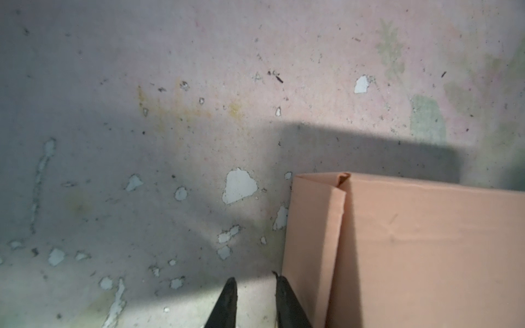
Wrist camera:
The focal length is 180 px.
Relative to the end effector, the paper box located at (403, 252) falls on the right.
